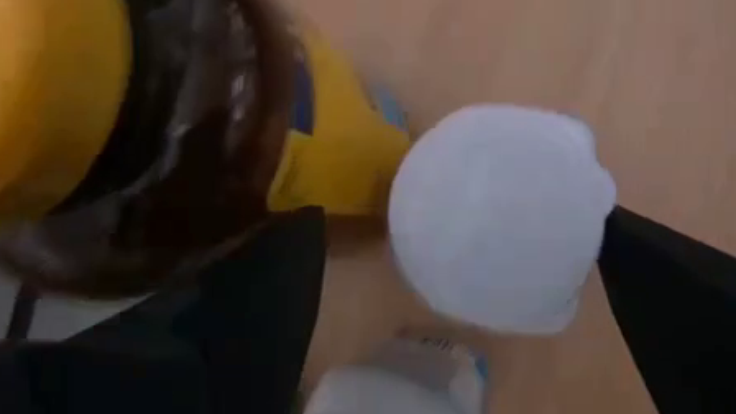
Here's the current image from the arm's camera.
If the wrist rolled 180 degrees so the camera is upside down, would the yellow cap at (79,86) show up to the left or right of the white-capped bottle at (500,217)?
A) left B) right
=> B)
Of the right or left border of the picture, which does the white-capped bottle at (500,217) sit nearer to?
A) right B) left
=> A)
Sweeping upward from the bottom border of the picture, would the yellow cap at (79,86) be reached before the white-capped bottle at (500,217)?
A) no B) yes
=> A)
